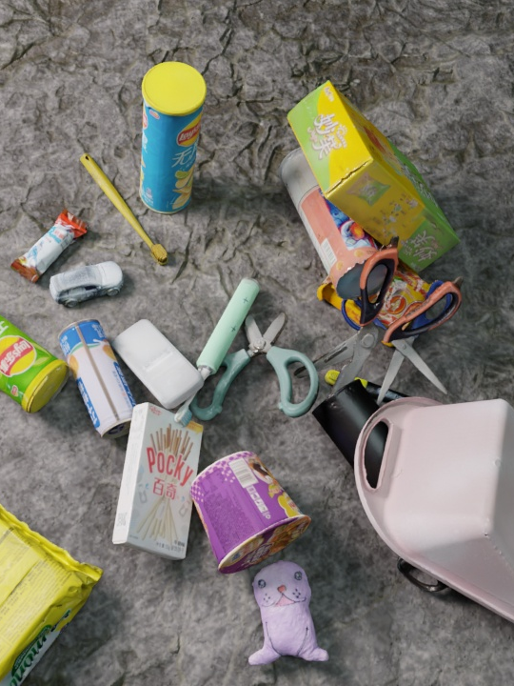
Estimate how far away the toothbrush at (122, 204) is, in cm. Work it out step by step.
Opposite edges: (83, 154), (166, 263)
Physical size across the line of sight: about 17.7 cm
Size in the image = sqrt((166 - 83)^2 + (263 - 154)^2) = 137 px
Focal length: about 870 px
Depth = focal length * physical size / size in the image = 870 * 17.7 / 137 = 112.4 cm
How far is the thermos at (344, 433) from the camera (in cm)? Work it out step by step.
Opposite edges: (339, 390), (450, 592)
Physical size across the line of sight: about 26.1 cm
Size in the image = sqrt((450 - 339)^2 + (592 - 390)^2) = 230 px
Depth = focal length * physical size / size in the image = 870 * 26.1 / 230 = 98.7 cm
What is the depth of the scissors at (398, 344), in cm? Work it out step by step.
Opposite edges: (336, 387), (444, 387)
Physical size across the line of sight: about 13.1 cm
Size in the image = 444 - 336 = 108 px
Depth = focal length * physical size / size in the image = 870 * 13.1 / 108 = 105.5 cm
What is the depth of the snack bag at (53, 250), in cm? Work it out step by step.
Opposite edges: (78, 218), (22, 276)
Physical size across the line of sight: about 10.0 cm
Size in the image = sqrt((78 - 22)^2 + (276 - 218)^2) = 81 px
Depth = focal length * physical size / size in the image = 870 * 10.0 / 81 = 107.4 cm
